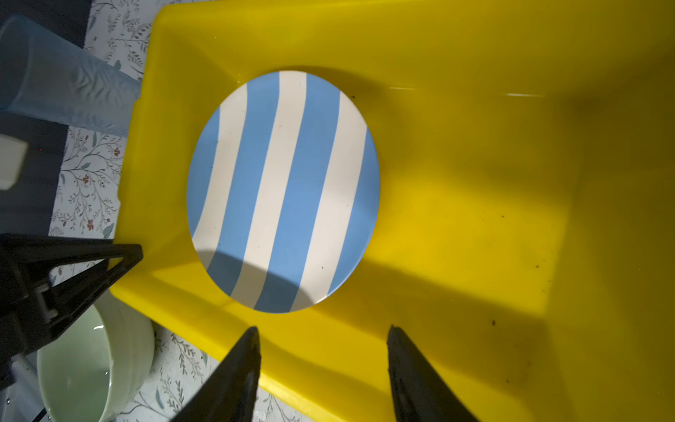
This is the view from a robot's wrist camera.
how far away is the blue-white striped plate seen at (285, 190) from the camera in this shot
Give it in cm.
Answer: Roughly 21.4 centimeters
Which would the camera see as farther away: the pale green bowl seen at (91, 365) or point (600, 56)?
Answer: The pale green bowl seen at (91, 365)
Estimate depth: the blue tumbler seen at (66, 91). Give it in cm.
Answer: Roughly 22.6 centimeters
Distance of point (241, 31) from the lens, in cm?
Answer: Roughly 18.4 centimeters
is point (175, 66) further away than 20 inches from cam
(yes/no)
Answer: No
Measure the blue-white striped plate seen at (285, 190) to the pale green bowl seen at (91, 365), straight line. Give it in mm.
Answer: Roughly 391 millimeters
